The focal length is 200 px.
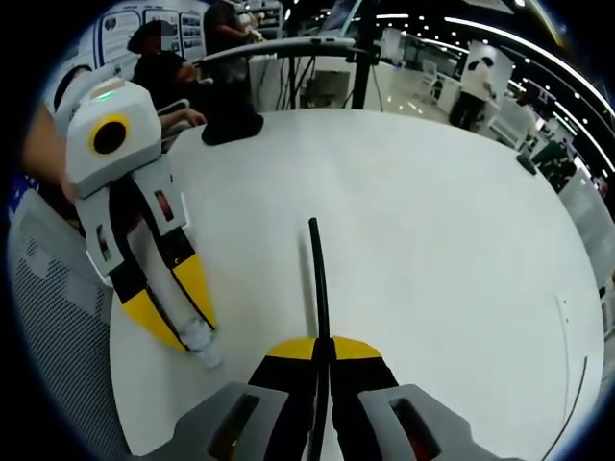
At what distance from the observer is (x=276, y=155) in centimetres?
23.7

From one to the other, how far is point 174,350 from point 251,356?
6.4 cm

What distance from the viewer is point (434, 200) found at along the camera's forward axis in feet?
0.69

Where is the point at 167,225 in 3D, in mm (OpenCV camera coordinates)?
(-99, -9, 109)

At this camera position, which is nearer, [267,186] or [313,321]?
[313,321]

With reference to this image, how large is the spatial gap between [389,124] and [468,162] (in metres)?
0.17

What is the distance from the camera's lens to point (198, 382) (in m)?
0.10

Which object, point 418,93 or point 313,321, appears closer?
point 313,321

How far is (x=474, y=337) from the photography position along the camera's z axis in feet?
0.40

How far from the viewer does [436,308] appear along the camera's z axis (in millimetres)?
139

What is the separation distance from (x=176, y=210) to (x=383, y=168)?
226 mm

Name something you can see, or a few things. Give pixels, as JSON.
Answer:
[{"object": "black cable", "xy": [320, 279]}]

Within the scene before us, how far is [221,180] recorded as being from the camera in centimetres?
21.0

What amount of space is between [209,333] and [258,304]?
0.139ft

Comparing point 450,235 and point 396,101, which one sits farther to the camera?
point 396,101

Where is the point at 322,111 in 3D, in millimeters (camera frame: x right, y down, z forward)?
(11, -235, 326)

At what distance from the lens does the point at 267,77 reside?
1010mm

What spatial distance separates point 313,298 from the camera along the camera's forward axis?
14.3cm
